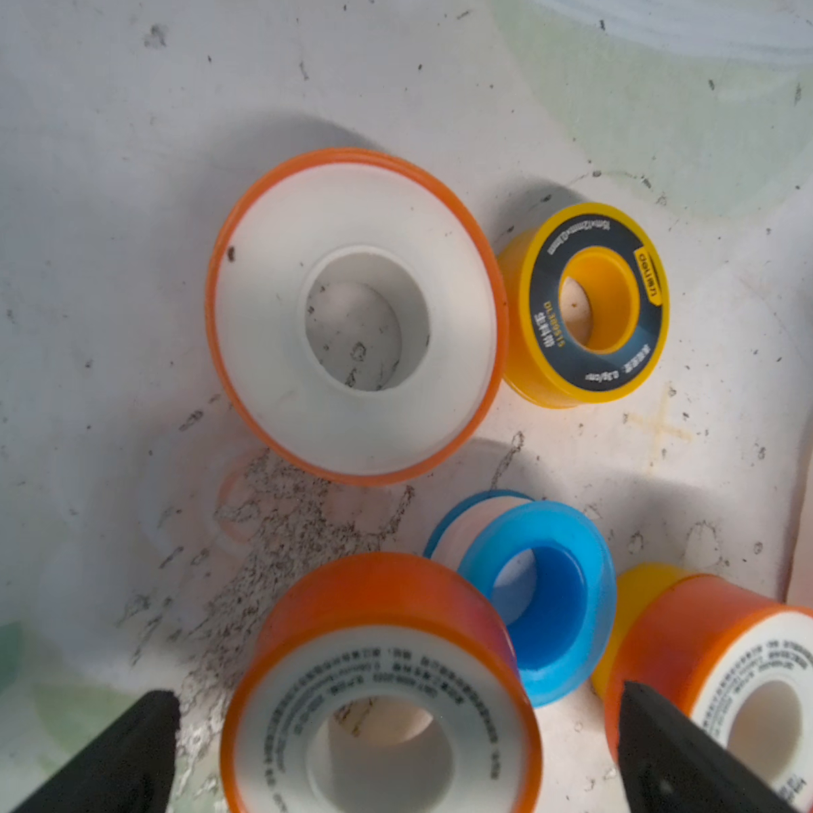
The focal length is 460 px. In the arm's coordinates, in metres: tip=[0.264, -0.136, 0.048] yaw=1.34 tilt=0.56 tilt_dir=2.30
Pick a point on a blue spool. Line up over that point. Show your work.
Blue spool: at (561, 628)
Spot straight below the gripper: (394, 692)
Offset right in the picture ≈ 0.061 m
Offset up in the picture ≈ -0.004 m
Picture right, in the arm's axes = (cos(yaw), sin(yaw)) = (cos(1.34), sin(1.34)) = (0.229, 0.973)
Picture up, in the arm's axes = (-sin(yaw), cos(yaw)) = (-0.973, 0.229)
Move = offset right × picture right + offset up × picture up = 0.061 × (0.229, 0.973) + (-0.004) × (-0.973, 0.229) = (0.018, 0.058) m
Goal = tip + move = (0.264, -0.136) + (0.018, 0.058) = (0.282, -0.078) m
Distance to move = √(0.018² + 0.058²) = 0.061 m
Lined up before the move (within 0.02 m)? 0.061 ≥ 0.02, so no
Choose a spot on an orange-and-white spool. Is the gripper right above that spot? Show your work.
Orange-and-white spool: at (380, 628)
Spot straight below the gripper: (394, 692)
Offset right in the picture ≈ -0.003 m
Offset up in the picture ≈ 0.014 m
Picture right, in the arm's axes = (cos(yaw), sin(yaw)) = (cos(1.34), sin(1.34)) = (0.229, 0.973)
Picture up, in the arm's axes = (-sin(yaw), cos(yaw)) = (-0.973, 0.229)
Move = offset right × picture right + offset up × picture up = -0.003 × (0.229, 0.973) + 0.014 × (-0.973, 0.229) = (-0.014, 0.000) m
Goal = tip + move = (0.264, -0.136) + (-0.014, 0.000) = (0.250, -0.136) m
Distance to move = √((-0.014)² + 0.000²) = 0.014 m
Lined up (within 0.02 m)? 0.014 < 0.02, so yes
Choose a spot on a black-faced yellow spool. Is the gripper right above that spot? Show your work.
Black-faced yellow spool: at (588, 246)
Spot straight below the gripper: (394, 692)
Offset right in the picture ≈ 0.067 m
Offset up in the picture ≈ 0.101 m
Picture right, in the arm's axes = (cos(yaw), sin(yaw)) = (cos(1.34), sin(1.34)) = (0.229, 0.973)
Picture up, in the arm's axes = (-sin(yaw), cos(yaw)) = (-0.973, 0.229)
Move = offset right × picture right + offset up × picture up = 0.067 × (0.229, 0.973) + 0.101 × (-0.973, 0.229) = (-0.083, 0.088) m
Goal = tip + move = (0.264, -0.136) + (-0.083, 0.088) = (0.181, -0.048) m
Distance to move = √((-0.083)² + 0.088²) = 0.121 m
Lined up (within 0.02 m)? 0.121 ≥ 0.02, so no
